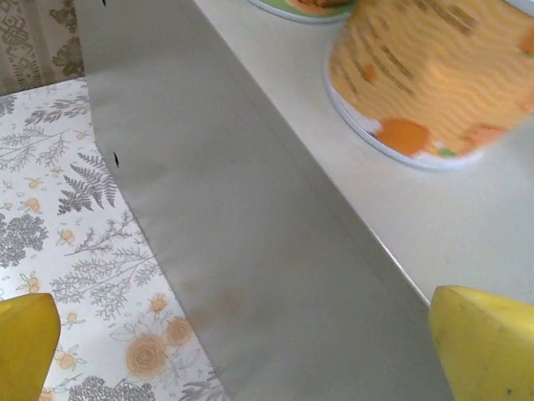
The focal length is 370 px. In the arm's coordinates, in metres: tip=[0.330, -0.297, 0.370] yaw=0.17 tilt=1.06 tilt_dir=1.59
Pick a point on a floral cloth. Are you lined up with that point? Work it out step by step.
Floral cloth: at (30, 216)
Where the gripper would land if it went straight down: (160, 392)
Error right in the picture ≈ -0.170 m
Error up in the picture ≈ 0.177 m
Picture right, in the arm's axes = (cos(yaw), sin(yaw)) = (cos(0.17), sin(0.17)) = (0.986, 0.169)
Picture up, in the arm's axes = (-sin(yaw), cos(yaw)) = (-0.169, 0.986)
Move = error right · picture right + error up · picture up = -0.170 · (0.986, 0.169) + 0.177 · (-0.169, 0.986) = (-0.198, 0.146) m
Goal = tip + move = (0.330, -0.297) + (-0.198, 0.146) = (0.132, -0.151) m
Distance to move = √((-0.198)² + 0.146²) = 0.246 m
Lined up (within 0.02 m)? 0.246 ≥ 0.02, so no
